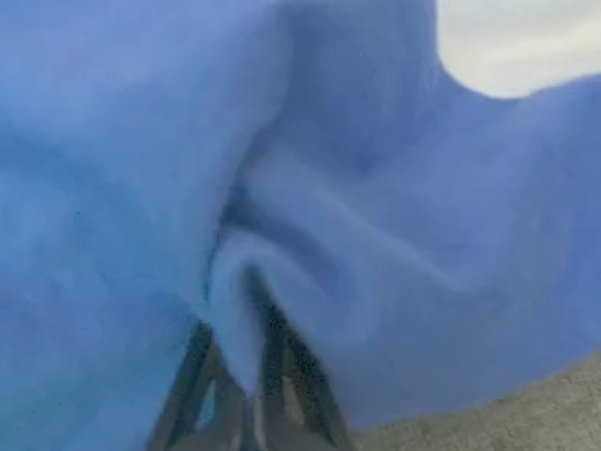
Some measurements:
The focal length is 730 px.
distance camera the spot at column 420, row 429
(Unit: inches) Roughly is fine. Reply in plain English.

Roughly 5 in.

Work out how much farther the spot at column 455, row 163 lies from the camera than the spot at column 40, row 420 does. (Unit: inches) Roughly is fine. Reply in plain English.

The spot at column 455, row 163 is farther by 1 in.

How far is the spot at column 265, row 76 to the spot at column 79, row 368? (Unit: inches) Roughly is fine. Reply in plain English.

It comes to 2 in.

